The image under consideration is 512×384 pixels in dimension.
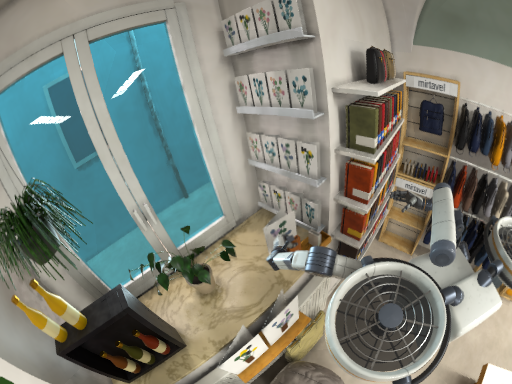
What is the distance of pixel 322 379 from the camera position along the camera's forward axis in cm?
82.1

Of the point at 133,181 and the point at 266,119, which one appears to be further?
the point at 266,119

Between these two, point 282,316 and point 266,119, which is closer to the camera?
point 282,316

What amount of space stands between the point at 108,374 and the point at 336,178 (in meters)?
1.43

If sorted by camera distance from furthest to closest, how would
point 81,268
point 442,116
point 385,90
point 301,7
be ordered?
1. point 442,116
2. point 81,268
3. point 385,90
4. point 301,7

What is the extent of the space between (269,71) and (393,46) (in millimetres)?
1373

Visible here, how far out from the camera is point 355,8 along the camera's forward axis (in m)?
0.70

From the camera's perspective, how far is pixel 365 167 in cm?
85.9

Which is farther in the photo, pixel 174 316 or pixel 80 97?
pixel 174 316

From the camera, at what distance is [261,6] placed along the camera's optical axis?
0.60 metres

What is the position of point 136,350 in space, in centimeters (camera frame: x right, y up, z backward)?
(-49.9, -66.1, -58.1)

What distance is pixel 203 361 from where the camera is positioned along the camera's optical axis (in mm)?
674

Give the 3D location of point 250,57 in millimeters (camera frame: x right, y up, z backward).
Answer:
(-27, 669, -880)

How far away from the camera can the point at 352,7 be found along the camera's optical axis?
678 mm

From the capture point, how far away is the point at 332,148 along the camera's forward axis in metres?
0.87

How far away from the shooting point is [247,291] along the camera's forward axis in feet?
3.16

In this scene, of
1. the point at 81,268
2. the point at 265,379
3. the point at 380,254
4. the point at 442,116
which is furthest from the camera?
the point at 380,254

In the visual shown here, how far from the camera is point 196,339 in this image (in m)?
0.77

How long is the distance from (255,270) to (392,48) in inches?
81.24

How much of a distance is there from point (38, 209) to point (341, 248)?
151.0 centimetres

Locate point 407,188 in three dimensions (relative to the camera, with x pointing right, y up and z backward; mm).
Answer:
(1441, 33, -1603)

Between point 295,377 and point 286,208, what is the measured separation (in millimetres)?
1091

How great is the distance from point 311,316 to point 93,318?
1364 mm
